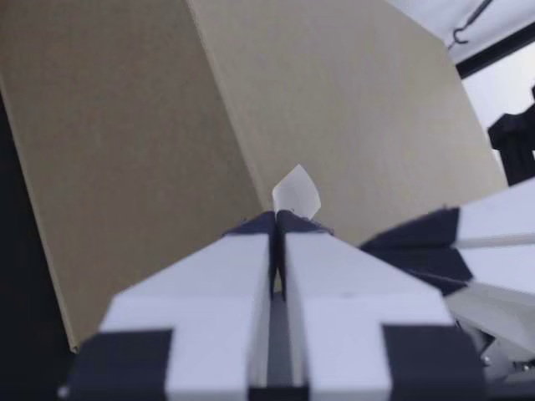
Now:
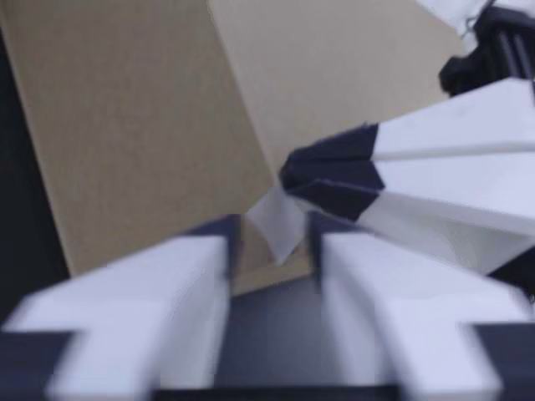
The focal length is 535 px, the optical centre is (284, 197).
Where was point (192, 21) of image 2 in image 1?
[176, 36]
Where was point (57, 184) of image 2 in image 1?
[42, 197]
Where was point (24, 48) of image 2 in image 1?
[10, 61]
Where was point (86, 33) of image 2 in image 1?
[71, 48]
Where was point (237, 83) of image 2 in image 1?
[221, 98]
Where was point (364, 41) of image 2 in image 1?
[350, 54]
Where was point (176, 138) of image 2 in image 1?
[161, 152]
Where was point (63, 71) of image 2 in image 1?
[48, 85]
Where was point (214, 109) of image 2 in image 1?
[198, 124]
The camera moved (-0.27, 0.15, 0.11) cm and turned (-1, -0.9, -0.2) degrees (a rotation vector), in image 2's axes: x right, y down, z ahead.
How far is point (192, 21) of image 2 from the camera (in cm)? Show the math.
Match in image 1: (176, 36)
Lens distortion: small
Without the rotation = (176, 36) rotated by (1, 0.9, 0.2) degrees = (185, 26)
Disparity in x = 185 − 192 = -7 px, too small to triangulate
Estimated depth ≈ 18.6 cm
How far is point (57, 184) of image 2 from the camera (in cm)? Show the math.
Match in image 1: (42, 197)
Lens distortion: small
Without the rotation = (42, 197) rotated by (1, 0.9, 0.2) degrees = (52, 187)
Disparity in x = 52 − 57 = -5 px, too small to triangulate
Estimated depth ≈ 23.4 cm
